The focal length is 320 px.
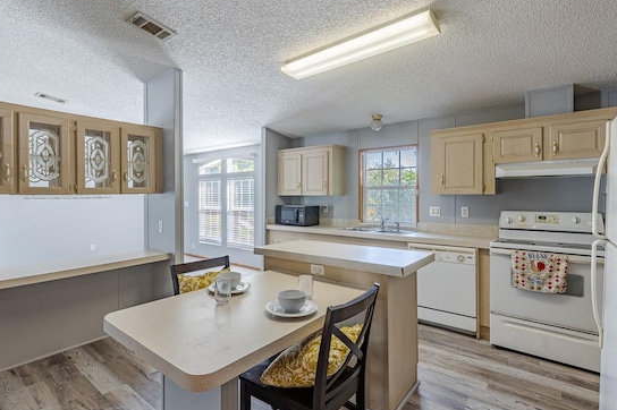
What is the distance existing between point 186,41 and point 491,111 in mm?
3200

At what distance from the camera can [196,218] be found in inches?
281

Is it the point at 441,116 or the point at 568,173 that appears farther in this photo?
the point at 441,116

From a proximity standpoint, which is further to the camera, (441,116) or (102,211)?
(102,211)

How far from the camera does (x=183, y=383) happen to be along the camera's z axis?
98cm

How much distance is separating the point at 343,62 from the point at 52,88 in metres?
3.22

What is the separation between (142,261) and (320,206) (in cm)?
278

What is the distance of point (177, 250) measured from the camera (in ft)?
10.3

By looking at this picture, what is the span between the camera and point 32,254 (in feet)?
18.4

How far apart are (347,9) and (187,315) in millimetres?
2009

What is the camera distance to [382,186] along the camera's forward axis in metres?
4.50

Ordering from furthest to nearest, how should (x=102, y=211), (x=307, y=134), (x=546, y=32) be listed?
(x=102, y=211), (x=307, y=134), (x=546, y=32)

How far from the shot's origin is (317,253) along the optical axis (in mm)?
2242

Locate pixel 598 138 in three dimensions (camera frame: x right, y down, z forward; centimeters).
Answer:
(238, -55, 281)

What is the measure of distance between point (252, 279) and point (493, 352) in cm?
230

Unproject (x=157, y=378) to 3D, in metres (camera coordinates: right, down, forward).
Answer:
(-1.13, 1.30, 2.33)

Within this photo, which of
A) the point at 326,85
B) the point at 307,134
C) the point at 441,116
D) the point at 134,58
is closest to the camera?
the point at 134,58

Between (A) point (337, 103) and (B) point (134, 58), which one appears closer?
(B) point (134, 58)

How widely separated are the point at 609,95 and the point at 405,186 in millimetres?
2043

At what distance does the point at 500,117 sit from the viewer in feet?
11.9

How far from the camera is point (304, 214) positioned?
15.3 feet

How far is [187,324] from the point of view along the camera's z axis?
1.35 meters

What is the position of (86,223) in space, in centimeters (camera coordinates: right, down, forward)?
(-446, 38, 621)
